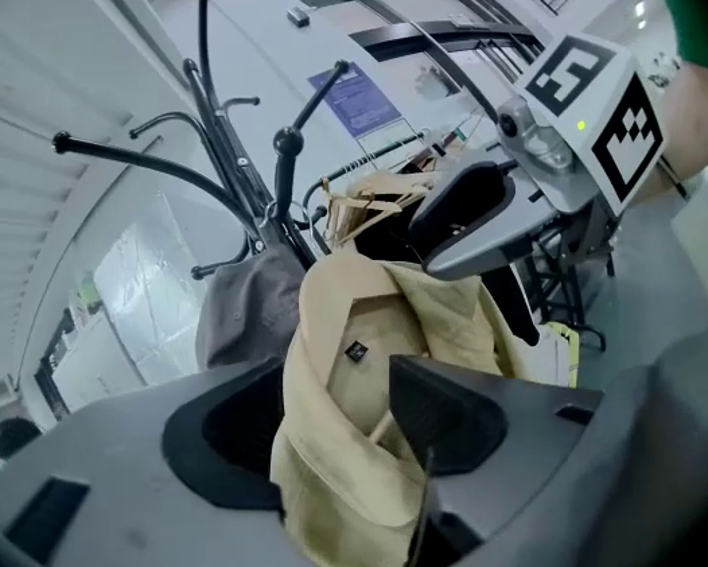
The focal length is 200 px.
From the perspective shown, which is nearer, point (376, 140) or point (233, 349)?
point (233, 349)

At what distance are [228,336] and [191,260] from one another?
366 mm

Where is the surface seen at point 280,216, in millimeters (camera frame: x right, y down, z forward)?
(-80, -73, 204)

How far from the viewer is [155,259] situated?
37.1cm

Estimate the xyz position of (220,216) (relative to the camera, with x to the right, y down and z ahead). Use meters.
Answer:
(-0.481, -0.235, 0.613)

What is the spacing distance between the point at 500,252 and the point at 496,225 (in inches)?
0.69

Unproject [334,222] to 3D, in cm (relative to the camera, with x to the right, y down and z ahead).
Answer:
(-7.1, -22.6, 73.1)

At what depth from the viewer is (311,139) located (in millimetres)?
789

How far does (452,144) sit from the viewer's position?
659 millimetres

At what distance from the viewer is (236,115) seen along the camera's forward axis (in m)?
0.728

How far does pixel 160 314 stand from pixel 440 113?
1965 mm

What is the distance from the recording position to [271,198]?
0.664ft

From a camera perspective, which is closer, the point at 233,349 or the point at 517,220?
the point at 517,220

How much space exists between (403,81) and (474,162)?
1.800 m

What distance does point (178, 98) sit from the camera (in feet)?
1.696

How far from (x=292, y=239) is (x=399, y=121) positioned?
3.269ft

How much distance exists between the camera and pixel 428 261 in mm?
148

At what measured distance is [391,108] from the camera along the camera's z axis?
0.801 m

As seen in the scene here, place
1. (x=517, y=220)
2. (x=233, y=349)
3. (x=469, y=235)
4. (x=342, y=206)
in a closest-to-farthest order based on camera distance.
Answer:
(x=517, y=220) → (x=469, y=235) → (x=233, y=349) → (x=342, y=206)

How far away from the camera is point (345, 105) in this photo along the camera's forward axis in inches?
30.52

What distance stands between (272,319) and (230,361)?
5.1 cm

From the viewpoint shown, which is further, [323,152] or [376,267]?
[323,152]

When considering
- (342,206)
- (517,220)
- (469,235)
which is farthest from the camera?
(342,206)
